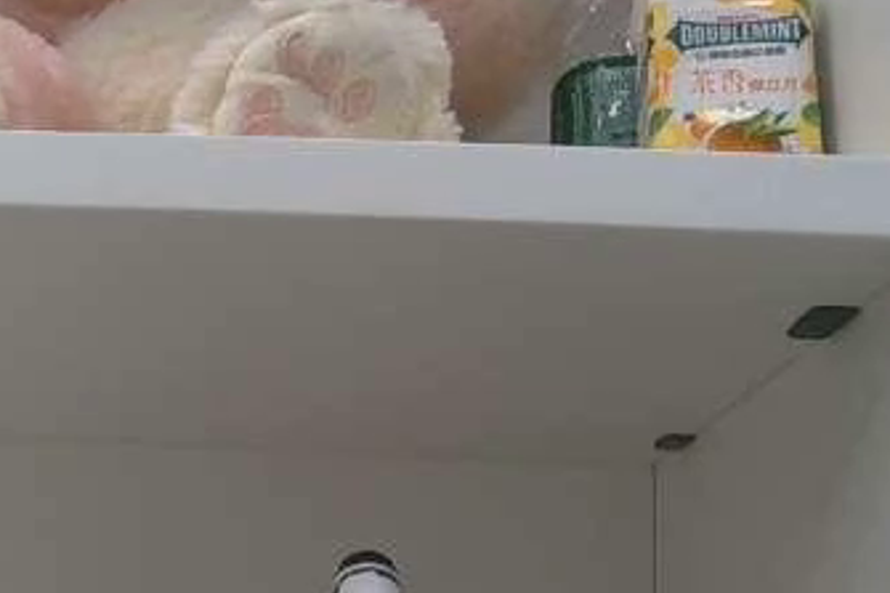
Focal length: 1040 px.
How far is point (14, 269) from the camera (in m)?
0.256
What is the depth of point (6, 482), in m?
0.449
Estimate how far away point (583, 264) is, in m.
0.229
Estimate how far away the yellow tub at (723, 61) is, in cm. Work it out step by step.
Actual size: about 4.5 cm
Opposite edges: (636, 68), (816, 54)
Apparent size = sqrt((816 - 636)^2 + (68 - 54)^2) = 181 px
Depth = focal length * actual size / apparent size = 1040 * 4.5 / 181 = 25.9 cm
